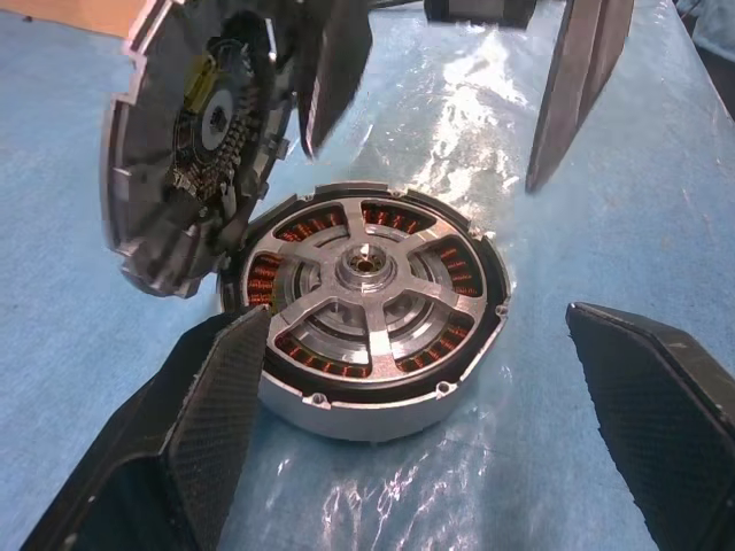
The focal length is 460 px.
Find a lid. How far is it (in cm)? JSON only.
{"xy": [190, 138], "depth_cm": 10.5}
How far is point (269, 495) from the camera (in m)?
0.13
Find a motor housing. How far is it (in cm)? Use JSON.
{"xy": [373, 396], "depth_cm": 12.2}
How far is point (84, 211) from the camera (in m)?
0.20
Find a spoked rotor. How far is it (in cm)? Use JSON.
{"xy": [365, 281], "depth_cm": 14.0}
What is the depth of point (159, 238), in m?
0.10
